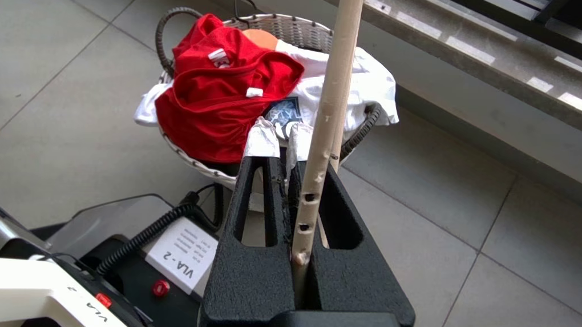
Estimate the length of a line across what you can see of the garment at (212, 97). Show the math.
Real span ≈ 20.7 cm
Edge pixels: (177, 145), (253, 43)
Span in the image = √((253 − 177)² + (145 − 43)²) = 127 px
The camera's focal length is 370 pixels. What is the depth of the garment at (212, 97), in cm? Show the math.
Distance = focal length × real span ÷ span in the image = 370 × 20.7 ÷ 127 = 60.3 cm
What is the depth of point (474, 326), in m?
0.793
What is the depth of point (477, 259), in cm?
84.3
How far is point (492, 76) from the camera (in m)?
0.730
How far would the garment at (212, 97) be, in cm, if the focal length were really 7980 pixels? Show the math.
Distance = focal length × real span ÷ span in the image = 7980 × 20.7 ÷ 127 = 1300.7 cm
